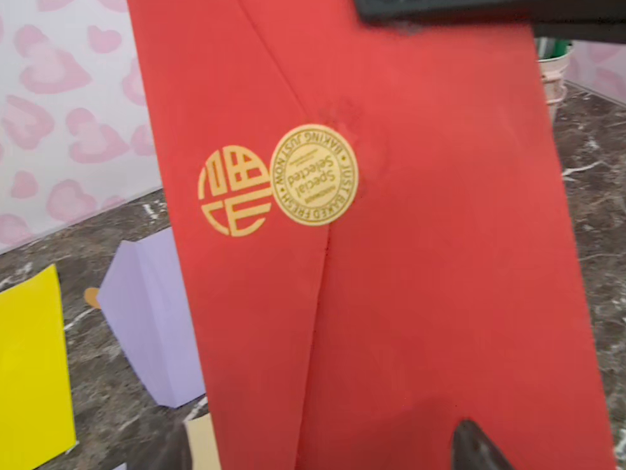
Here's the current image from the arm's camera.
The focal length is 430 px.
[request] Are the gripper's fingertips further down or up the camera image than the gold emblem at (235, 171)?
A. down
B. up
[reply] A
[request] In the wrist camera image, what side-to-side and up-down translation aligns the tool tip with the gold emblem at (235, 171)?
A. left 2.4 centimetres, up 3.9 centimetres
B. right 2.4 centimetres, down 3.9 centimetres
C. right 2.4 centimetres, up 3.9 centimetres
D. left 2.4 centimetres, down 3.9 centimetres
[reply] A
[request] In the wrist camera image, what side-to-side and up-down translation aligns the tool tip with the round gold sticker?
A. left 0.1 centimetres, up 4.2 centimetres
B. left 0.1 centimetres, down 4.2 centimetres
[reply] A
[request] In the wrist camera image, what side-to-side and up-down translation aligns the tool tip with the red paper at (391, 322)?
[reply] right 1.9 centimetres, up 1.1 centimetres
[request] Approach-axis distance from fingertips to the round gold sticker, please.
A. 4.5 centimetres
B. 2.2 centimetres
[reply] A
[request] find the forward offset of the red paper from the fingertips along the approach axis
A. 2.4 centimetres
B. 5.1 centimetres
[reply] A
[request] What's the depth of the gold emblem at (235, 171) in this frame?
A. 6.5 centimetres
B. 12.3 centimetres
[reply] B
